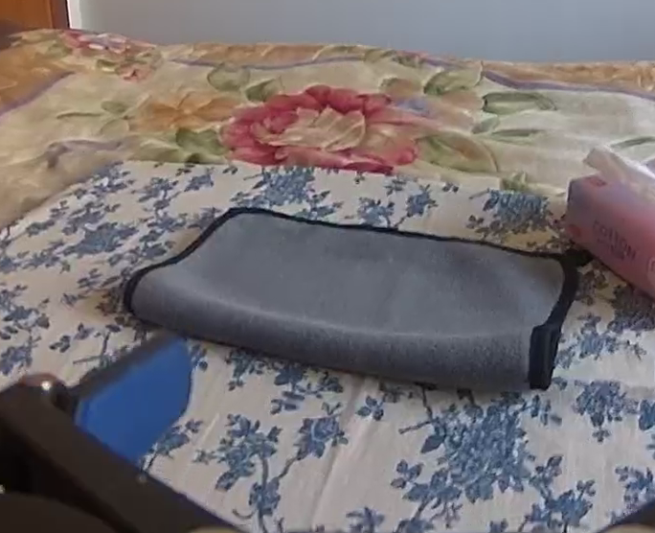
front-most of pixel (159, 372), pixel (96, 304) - Pixel (159, 372).
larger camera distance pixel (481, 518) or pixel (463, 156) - Pixel (463, 156).
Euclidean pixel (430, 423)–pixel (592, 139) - 54.5cm.
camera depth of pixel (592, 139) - 82.3cm.
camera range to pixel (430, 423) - 41.9cm.
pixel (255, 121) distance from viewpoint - 93.6cm.
